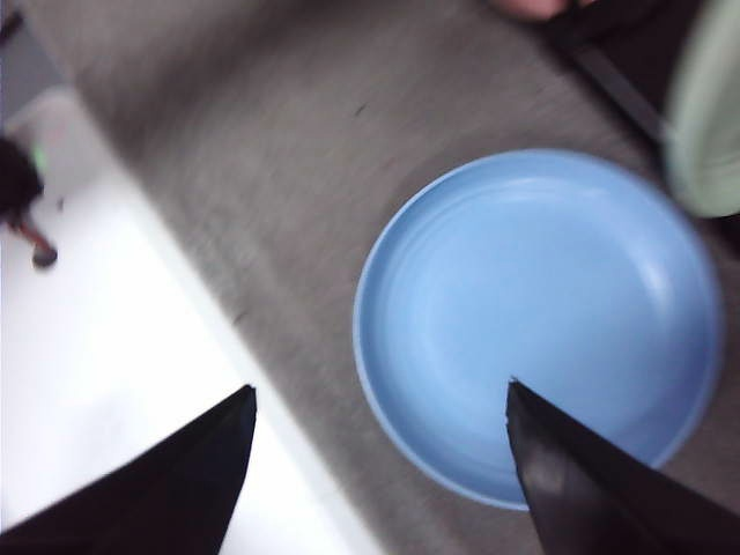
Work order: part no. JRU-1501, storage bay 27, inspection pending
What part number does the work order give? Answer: The part number is JRU-1501.
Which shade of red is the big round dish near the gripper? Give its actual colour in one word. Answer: Blue
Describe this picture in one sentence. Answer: A round blue plate lies on a grey surface near the dark jaws of a gripper, with a pale green object at the upper right and a bright white area on the left.
Am I, at my fingertips, closer than 11 cm to the blue plate at (538, 325)? Write 1 for yes and 0 for no. Answer: 0
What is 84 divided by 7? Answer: 84 divided by 7 is 12.
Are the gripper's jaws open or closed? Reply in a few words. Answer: The jaws are open.
